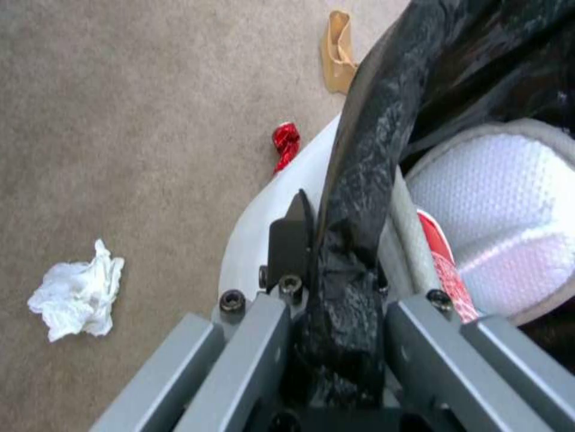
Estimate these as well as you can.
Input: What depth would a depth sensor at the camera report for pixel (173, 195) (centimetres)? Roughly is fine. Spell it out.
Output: fifty centimetres
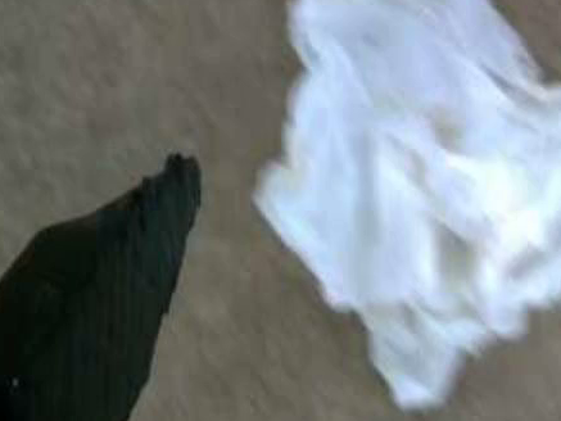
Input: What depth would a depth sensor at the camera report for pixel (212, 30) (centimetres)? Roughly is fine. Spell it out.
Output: twenty centimetres
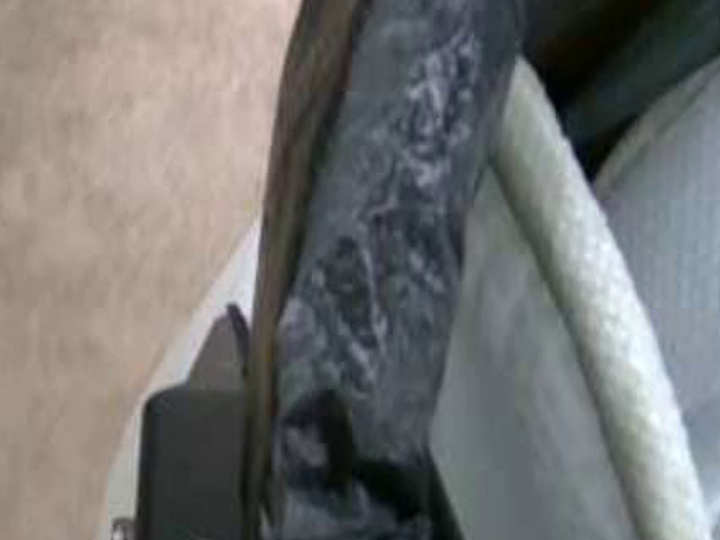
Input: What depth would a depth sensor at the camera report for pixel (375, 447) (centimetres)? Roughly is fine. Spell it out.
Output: eight centimetres
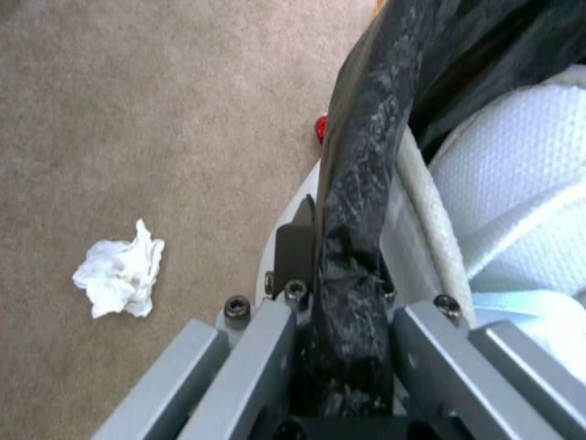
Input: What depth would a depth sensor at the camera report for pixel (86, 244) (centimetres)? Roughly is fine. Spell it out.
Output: forty centimetres
